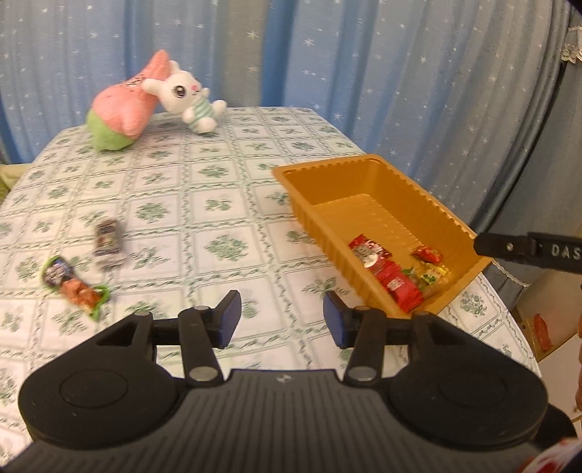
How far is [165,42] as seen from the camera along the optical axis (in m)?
0.61

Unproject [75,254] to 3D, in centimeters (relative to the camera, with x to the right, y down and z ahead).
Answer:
(-27.4, 3.2, 28.2)

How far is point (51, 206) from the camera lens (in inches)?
13.04

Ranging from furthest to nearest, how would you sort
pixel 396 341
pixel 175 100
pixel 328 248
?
pixel 175 100 > pixel 328 248 > pixel 396 341

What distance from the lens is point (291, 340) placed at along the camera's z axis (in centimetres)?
25.1

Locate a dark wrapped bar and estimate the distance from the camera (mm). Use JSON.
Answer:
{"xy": [107, 237], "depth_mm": 288}

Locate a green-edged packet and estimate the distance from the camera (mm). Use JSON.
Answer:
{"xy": [73, 287], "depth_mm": 224}

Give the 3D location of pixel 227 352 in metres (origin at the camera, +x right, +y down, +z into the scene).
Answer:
(-0.052, 0.114, 0.234)

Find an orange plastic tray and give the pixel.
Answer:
(429, 193)

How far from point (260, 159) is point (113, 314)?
0.36 metres

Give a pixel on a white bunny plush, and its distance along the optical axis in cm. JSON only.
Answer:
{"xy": [186, 95], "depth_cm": 48.3}

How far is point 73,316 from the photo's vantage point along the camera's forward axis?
0.22 meters

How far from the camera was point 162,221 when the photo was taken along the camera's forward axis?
350 mm

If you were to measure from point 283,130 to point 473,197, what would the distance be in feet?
3.17

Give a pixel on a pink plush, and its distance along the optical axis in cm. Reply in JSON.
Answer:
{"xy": [124, 109], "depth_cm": 41.2}

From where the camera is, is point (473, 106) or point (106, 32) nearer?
point (106, 32)

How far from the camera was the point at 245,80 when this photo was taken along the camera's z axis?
0.68 meters

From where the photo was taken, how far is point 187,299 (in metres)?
0.27

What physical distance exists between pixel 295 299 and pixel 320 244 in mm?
83

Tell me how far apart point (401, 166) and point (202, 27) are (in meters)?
0.83

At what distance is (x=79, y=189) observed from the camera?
1.210ft

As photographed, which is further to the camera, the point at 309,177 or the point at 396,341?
the point at 309,177
